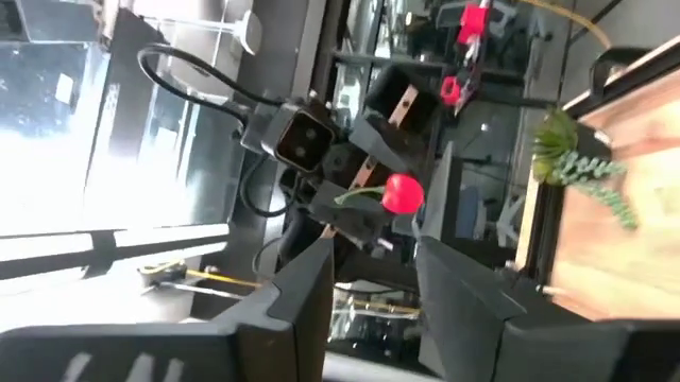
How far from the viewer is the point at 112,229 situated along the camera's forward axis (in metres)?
1.579

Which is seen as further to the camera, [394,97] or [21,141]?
[21,141]

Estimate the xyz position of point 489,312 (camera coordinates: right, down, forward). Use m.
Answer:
(0.026, 0.022, 0.062)

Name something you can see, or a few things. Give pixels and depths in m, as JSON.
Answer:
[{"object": "cherry", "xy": [403, 193], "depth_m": 0.210}]

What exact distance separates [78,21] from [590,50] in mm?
3178

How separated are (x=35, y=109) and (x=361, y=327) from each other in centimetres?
331.8

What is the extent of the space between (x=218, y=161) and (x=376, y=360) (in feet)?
8.506

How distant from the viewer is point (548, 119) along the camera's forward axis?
52.0 cm

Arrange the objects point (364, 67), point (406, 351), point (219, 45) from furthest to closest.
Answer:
point (364, 67) → point (406, 351) → point (219, 45)

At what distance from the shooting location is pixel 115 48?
1.842m

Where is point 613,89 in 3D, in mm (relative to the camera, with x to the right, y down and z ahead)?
(396, -151, 509)

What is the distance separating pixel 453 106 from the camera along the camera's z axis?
2920 millimetres

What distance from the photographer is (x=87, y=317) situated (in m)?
2.333

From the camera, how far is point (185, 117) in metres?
2.562

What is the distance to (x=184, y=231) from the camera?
6.772 ft

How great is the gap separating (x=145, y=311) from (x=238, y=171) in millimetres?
1501

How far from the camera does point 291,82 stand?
3652 millimetres

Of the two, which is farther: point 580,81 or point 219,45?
point 219,45
